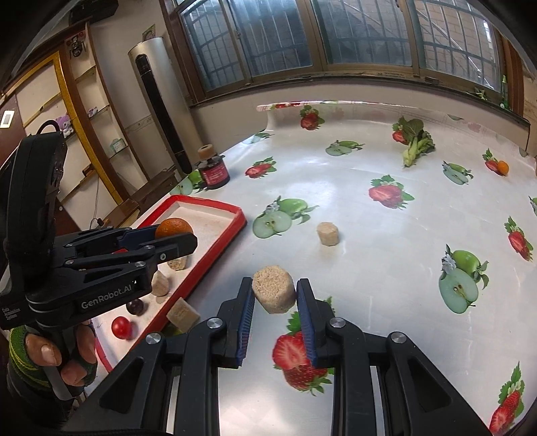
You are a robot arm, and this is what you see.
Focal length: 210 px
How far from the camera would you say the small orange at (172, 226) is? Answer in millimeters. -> ~168 mm
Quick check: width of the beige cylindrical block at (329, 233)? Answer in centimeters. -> ~2.4 cm
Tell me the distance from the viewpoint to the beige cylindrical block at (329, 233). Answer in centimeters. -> ~23.2 cm
